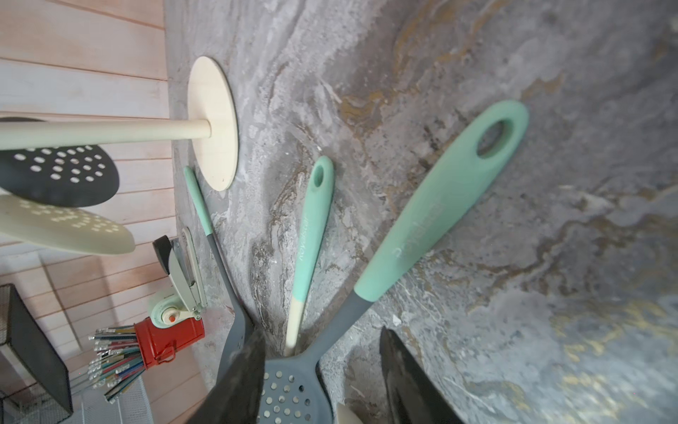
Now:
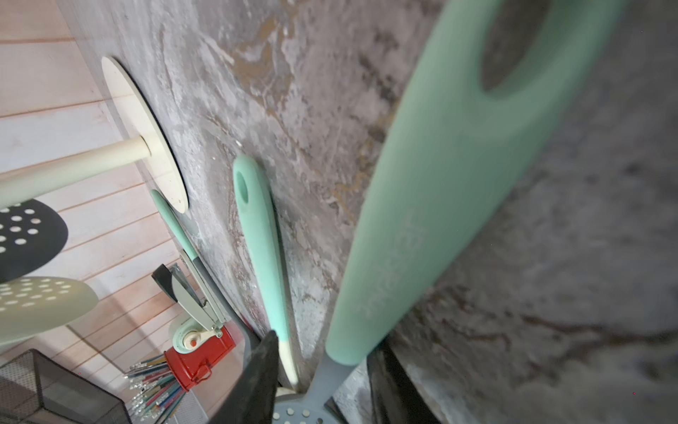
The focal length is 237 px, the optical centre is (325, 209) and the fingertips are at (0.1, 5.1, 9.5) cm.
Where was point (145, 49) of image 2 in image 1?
[258, 68]
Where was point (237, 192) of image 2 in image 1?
[311, 178]
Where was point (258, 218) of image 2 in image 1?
[321, 199]
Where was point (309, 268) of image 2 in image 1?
[344, 242]
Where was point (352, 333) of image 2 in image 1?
[383, 271]
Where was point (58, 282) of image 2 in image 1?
[107, 221]
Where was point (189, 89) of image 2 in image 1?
[289, 104]
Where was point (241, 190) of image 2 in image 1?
[315, 177]
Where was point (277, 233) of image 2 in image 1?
[327, 214]
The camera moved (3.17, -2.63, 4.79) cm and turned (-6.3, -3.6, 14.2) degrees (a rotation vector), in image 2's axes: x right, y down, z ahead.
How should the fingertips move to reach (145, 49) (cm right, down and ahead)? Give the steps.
Same point in image 1: (258, 68)
Lens distortion: small
With the camera's turn undone = (258, 68) rotated by (6.3, 3.6, -14.2) degrees = (232, 55)
Parallax in x = 232 - 145 = 87 px
Pixels from centre = 232 - 325 = -93 px
Depth = (focal length × move right - pixels from centre × move ahead) / parallax = (237 × 3.17 - (-93) × 4.79) / 87 = (751.29 - (-445.47)) / 87 = 1196.76 / 87 = 13.8 cm
Right of the camera ≈ -10.5 cm
Down from the camera ≈ -8.7 cm
Offset = (right, down, depth) - fingertips = (-10.5, -8.7, 13.8) - (0.1, 5.1, 9.5) = (-10.6, -13.8, 4.3) cm
Between the fingers? no
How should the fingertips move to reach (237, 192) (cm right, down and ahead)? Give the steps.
Same point in image 1: (311, 178)
Lens distortion: small
With the camera's turn undone = (311, 178) rotated by (6.3, 3.6, -14.2) degrees = (315, 154)
Parallax in x = 315 - 237 = 78 px
Pixels from centre = 315 - 325 = -10 px
Depth = (focal length × move right - pixels from centre × move ahead) / parallax = (237 × 3.17 - (-10) × 4.79) / 78 = (751.29 - (-47.9)) / 78 = 799.19 / 78 = 10.2 cm
Right of the camera = (x - centre x) × depth / focal length = (237 - 325) × 10.2 / 237 = -3.8 cm
Down from the camera = (y - centre y) × depth / focal length = (192 - 209) × 10.2 / 237 = -0.7 cm
Offset = (right, down, depth) - fingertips = (-3.8, -0.7, 10.2) - (0.1, 5.1, 9.5) = (-3.9, -5.8, 0.7) cm
Between the fingers? no
